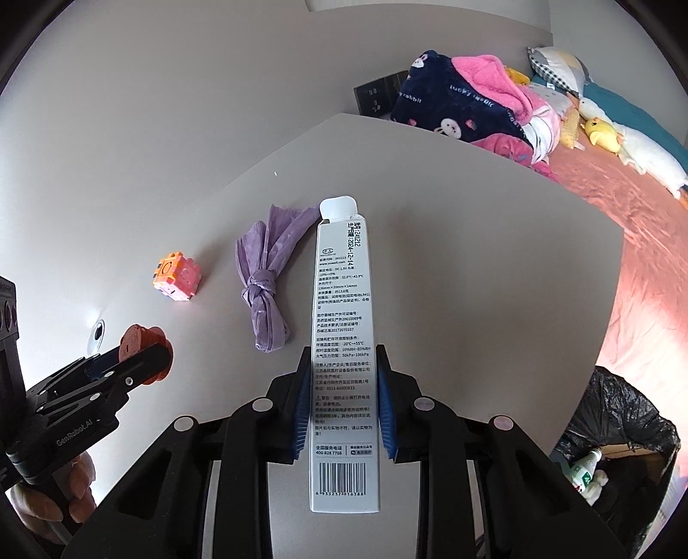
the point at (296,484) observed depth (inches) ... 6
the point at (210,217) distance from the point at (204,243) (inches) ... 2
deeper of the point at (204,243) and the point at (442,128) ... point at (442,128)
